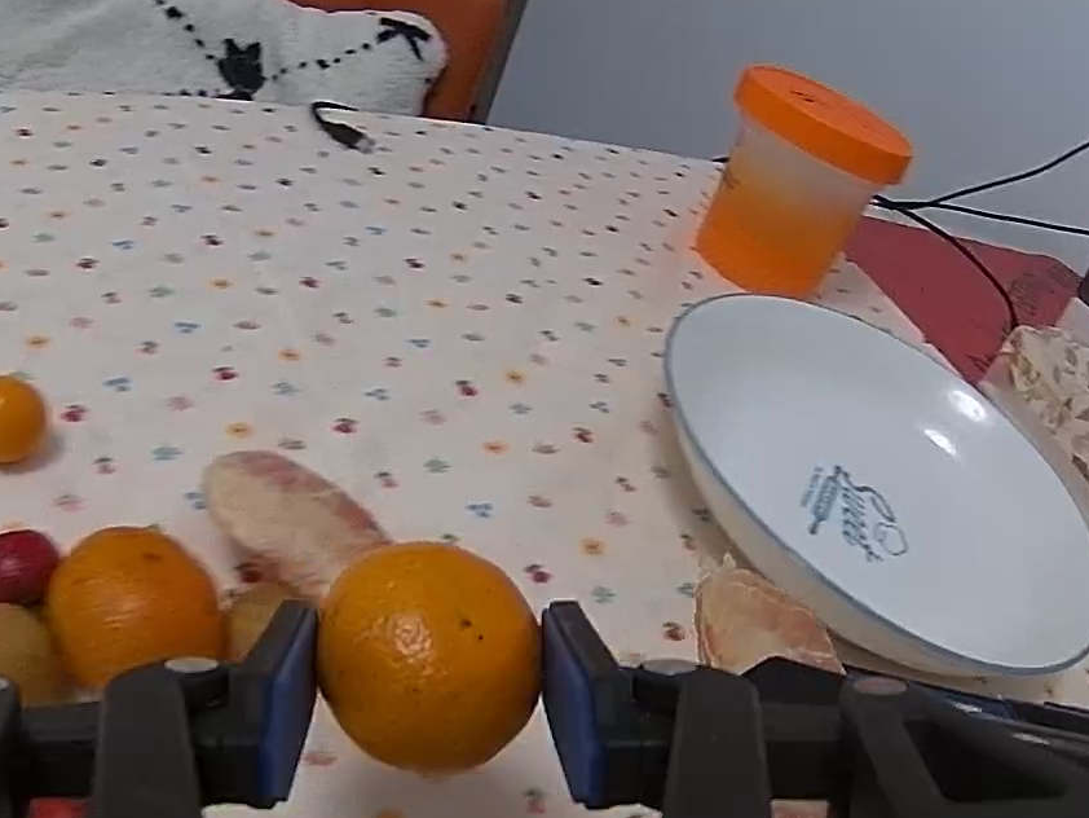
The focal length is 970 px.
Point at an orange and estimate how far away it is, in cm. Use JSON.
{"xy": [426, 655], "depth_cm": 13.8}
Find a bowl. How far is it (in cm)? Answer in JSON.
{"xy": [871, 487], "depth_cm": 37.8}
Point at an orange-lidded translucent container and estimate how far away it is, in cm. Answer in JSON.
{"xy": [814, 153], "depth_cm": 44.8}
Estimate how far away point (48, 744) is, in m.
0.093
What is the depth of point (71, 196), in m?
0.391
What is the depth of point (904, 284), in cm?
60.2
